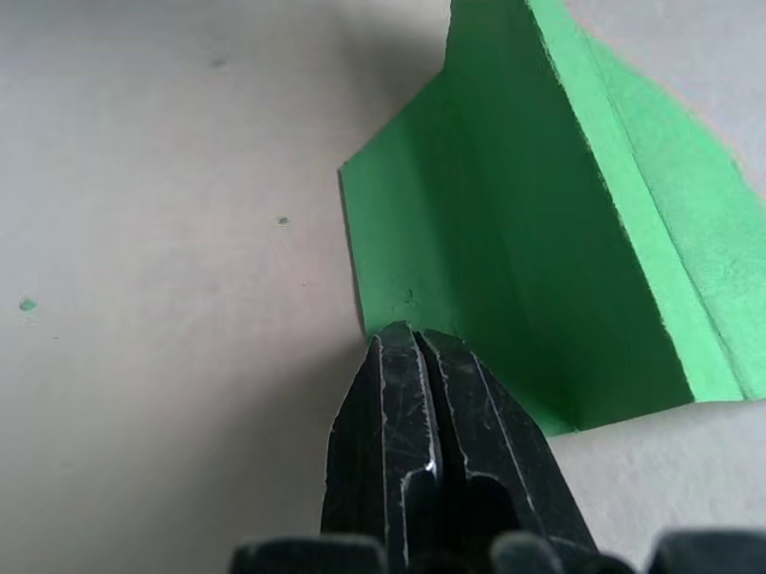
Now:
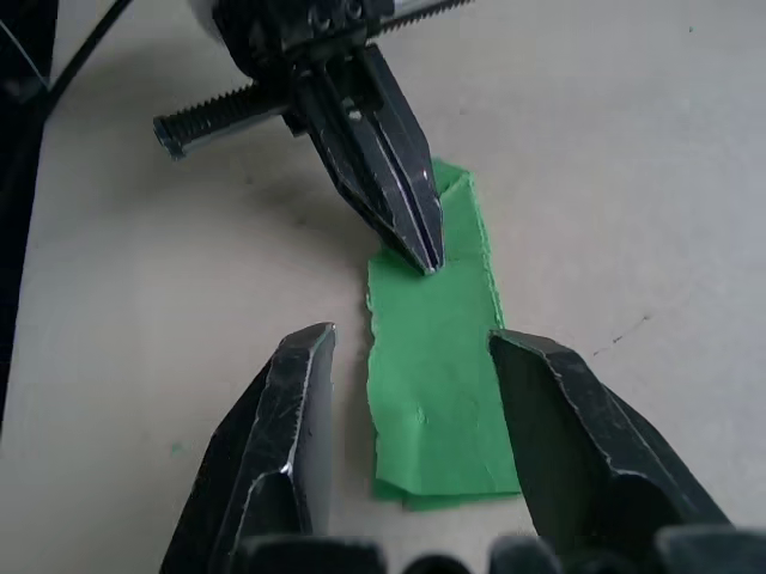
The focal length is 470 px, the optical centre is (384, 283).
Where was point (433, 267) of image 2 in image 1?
moved
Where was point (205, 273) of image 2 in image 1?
[82, 112]
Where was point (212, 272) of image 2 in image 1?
[92, 112]
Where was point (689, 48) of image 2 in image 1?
out of view
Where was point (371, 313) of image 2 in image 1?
moved
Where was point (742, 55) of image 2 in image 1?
out of view
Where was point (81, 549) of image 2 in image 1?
out of view
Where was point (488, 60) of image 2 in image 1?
out of view
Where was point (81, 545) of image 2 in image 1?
out of view
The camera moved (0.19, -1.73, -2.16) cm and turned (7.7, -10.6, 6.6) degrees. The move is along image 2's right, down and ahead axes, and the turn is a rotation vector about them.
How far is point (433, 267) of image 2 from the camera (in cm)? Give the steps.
Same point in image 1: it moved, so can't triangulate
Estimated depth ≈ 15.3 cm
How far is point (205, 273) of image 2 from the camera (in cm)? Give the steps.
Same point in image 1: (82, 112)
Lens distortion: small
Corrected for the turn = (82, 112) rotated by (-7.7, 10.6, -6.6) degrees = (189, 219)
Parallax in y = 219 − 273 = -54 px
Pixels from centre = 219 − 283 = -64 px
Depth = (focal length × move down − pixels from centre × move ahead) ÷ parallax = (470 × (-1.73) − (-64) × (-2.16)) ÷ (-54) = (-813.1 − 138.24) ÷ (-54) = -951.34 ÷ (-54) = 17.6 cm
